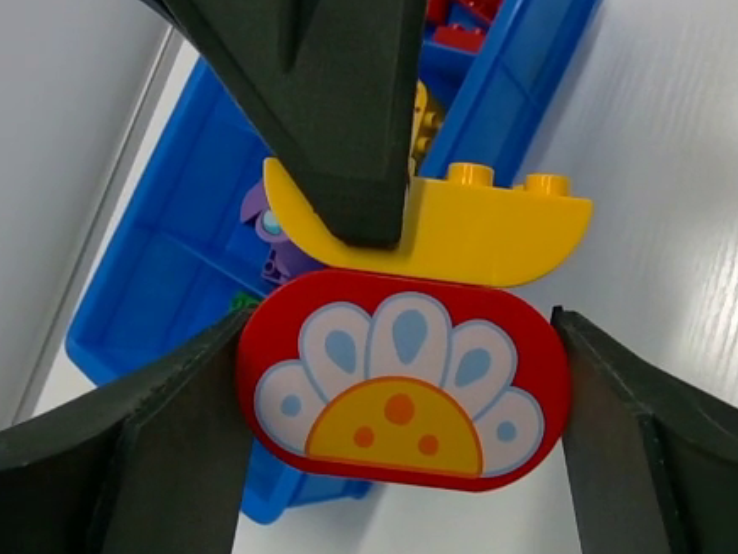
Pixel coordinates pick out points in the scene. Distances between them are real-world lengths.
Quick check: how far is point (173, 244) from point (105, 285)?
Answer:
4.8 cm
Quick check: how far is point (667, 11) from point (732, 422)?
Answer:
33.7 cm
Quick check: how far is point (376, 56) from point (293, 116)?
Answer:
1.8 cm
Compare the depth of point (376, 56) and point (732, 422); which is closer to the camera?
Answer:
point (732, 422)
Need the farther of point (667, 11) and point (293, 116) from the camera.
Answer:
point (667, 11)
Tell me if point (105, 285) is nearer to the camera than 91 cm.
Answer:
yes
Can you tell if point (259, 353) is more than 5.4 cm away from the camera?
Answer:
yes
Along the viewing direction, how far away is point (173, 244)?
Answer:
44.8 cm
